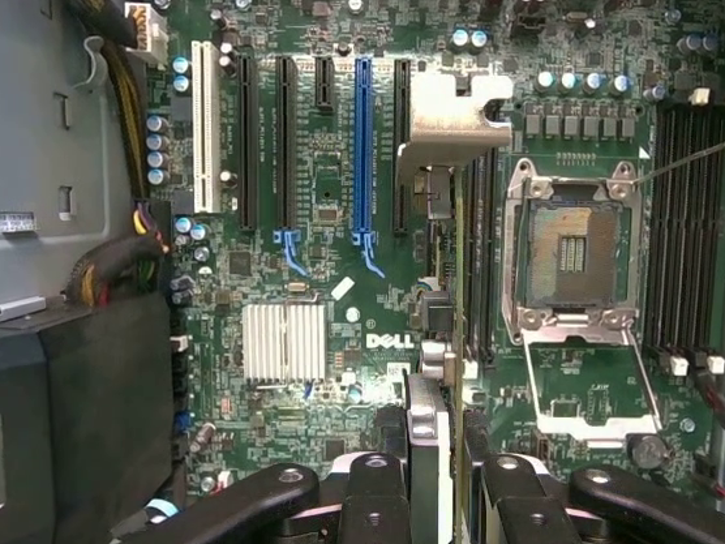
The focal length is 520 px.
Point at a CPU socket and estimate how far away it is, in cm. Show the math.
Pixel: (570, 228)
Edge pixels: (570, 335), (572, 177)
Apparent span = √((572 − 570)² + (335 − 177)²) = 158 px
Physical span ≈ 8.6 cm
Distance from the camera = focal length × physical span ÷ apparent span = 520 × 8.6 ÷ 158 = 28.3 cm
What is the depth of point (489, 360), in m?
0.28
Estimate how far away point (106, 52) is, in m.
0.23
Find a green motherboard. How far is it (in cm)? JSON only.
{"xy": [577, 133], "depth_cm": 27.8}
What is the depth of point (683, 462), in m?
0.30
